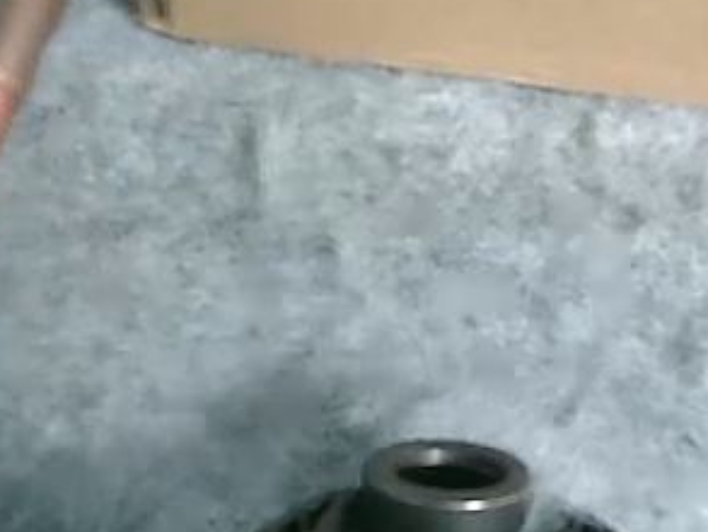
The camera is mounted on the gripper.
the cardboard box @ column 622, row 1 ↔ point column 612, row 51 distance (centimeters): 1.3
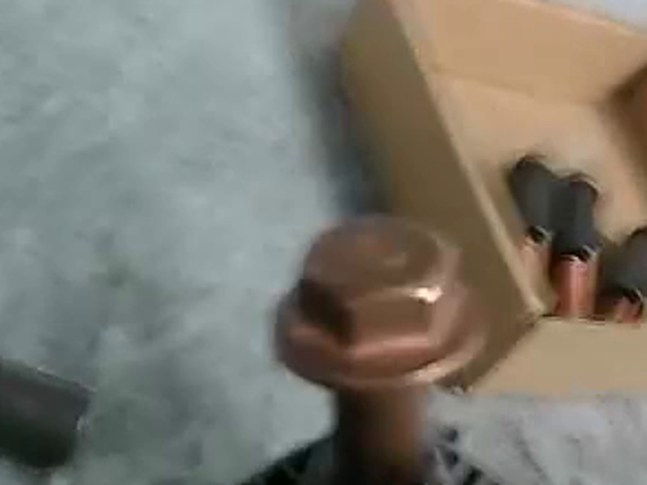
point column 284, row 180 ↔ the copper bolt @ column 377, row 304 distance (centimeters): 20.8
